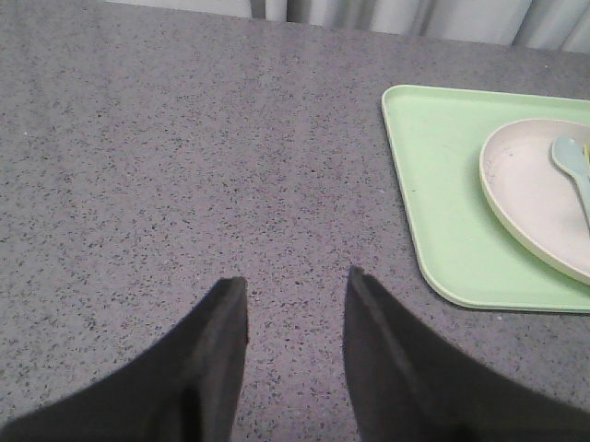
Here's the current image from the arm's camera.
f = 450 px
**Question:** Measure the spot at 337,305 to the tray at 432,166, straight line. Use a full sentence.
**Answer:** The tray at 432,166 lies at a distance from the spot at 337,305 of about 18.0 centimeters.

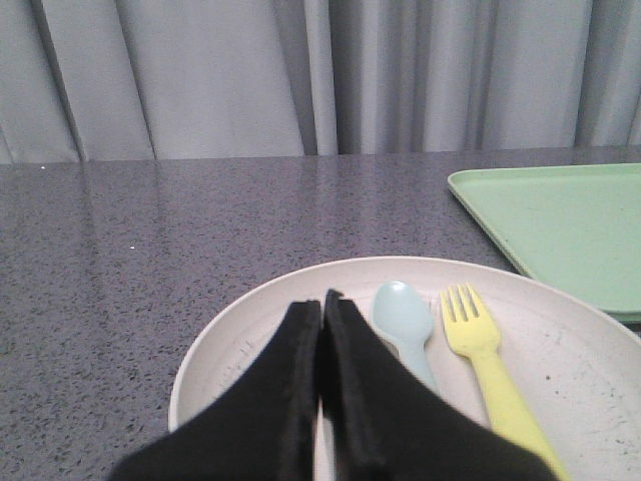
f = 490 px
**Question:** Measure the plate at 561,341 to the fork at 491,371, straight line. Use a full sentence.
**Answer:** The fork at 491,371 lies at a distance from the plate at 561,341 of about 4.9 centimeters.

